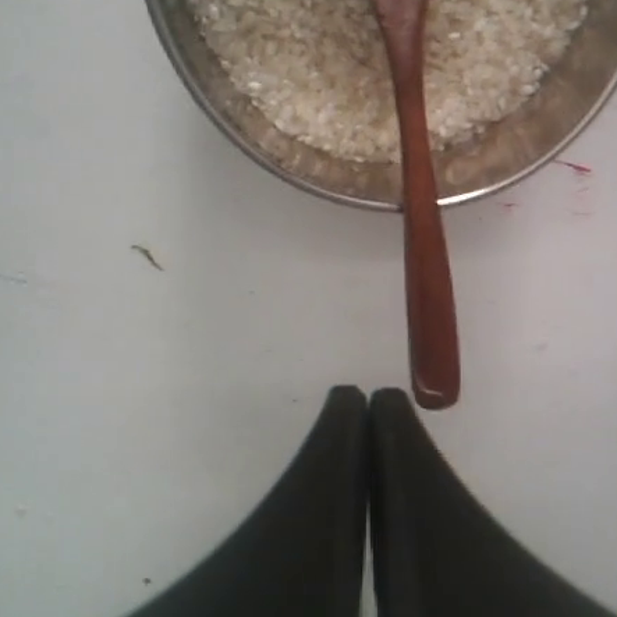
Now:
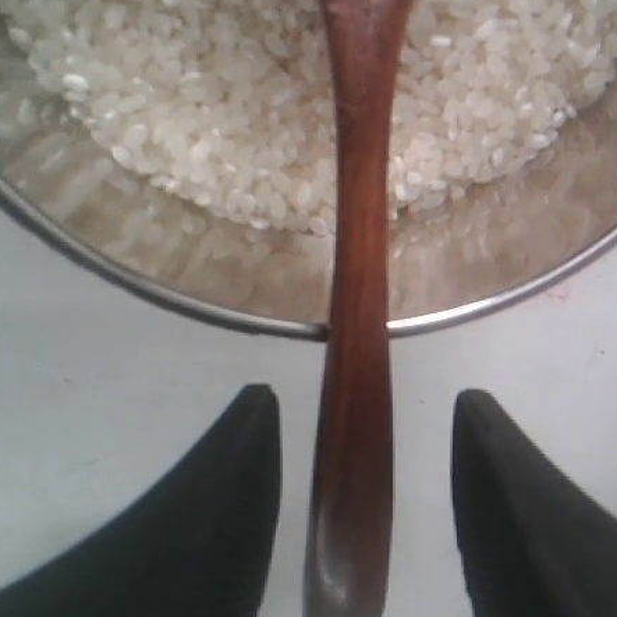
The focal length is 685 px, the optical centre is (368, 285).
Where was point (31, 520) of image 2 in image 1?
[232, 413]
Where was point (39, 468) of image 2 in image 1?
[236, 375]
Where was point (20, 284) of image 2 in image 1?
[219, 250]
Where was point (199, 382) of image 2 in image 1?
[332, 311]
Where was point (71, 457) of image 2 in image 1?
[255, 367]
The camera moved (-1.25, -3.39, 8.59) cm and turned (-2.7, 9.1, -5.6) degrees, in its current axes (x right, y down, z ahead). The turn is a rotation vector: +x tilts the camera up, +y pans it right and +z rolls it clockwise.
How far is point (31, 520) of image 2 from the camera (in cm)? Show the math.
In image 1: (232, 413)
Lens distortion: small
Without the rotation = (232, 413) rotated by (2.7, -9.1, 5.6) degrees = (105, 365)
Shift in y = 365 - 520 = -155 px
Pixels from centre = 365 - 285 = 80 px
Depth = (focal length × move down - pixels from centre × move ahead) / shift = (685 × (-3.39) - 80 × 8.59) / (-155) = (-2322.15 - 687.2) / (-155) = -3009.35 / (-155) = 19.4 cm
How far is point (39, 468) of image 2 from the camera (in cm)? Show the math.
In image 1: (236, 375)
Lens distortion: small
Without the rotation = (236, 375) rotated by (2.7, -9.1, 5.6) degrees = (113, 326)
Shift in y = 326 - 468 = -142 px
Pixels from centre = 326 - 285 = 41 px
Depth = (focal length × move down - pixels from centre × move ahead) / shift = (685 × (-3.39) - 41 × 8.59) / (-142) = (-2322.15 - 352.19) / (-142) = -2674.34 / (-142) = 18.8 cm
